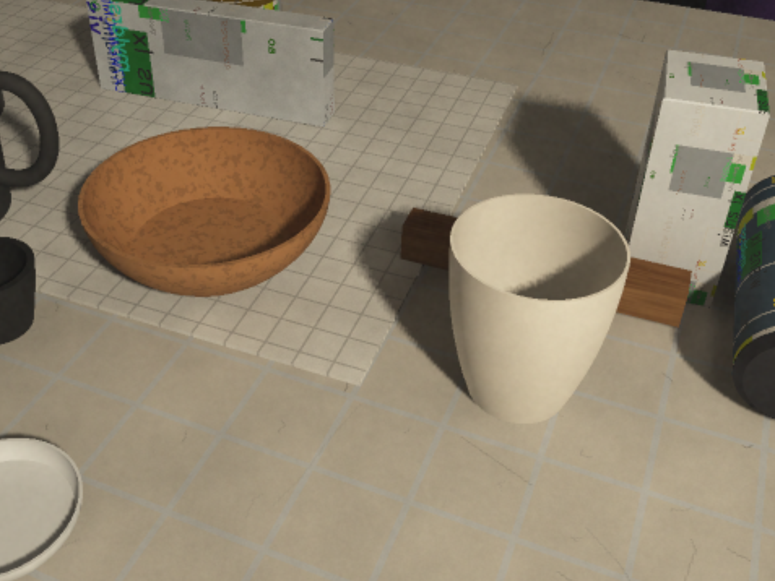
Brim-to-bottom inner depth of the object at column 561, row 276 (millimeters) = 74
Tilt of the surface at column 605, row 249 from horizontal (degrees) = 87
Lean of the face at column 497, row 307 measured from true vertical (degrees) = 1
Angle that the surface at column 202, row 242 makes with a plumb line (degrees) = 90
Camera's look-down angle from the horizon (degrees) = 40
